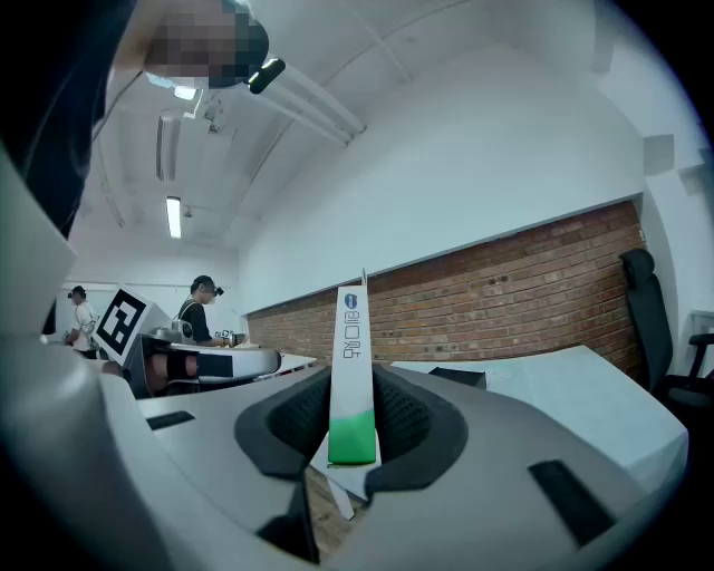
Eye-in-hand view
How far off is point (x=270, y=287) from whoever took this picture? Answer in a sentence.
The depth is 227 cm.
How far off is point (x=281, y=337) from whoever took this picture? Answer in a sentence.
The depth is 230 cm.
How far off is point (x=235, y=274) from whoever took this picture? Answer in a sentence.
The depth is 360 cm.
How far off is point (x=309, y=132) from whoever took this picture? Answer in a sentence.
The depth is 145 cm.
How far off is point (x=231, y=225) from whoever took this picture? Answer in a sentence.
The depth is 282 cm.
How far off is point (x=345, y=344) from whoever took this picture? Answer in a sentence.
The depth is 10 cm.
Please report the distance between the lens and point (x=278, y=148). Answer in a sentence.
That's 158 cm.
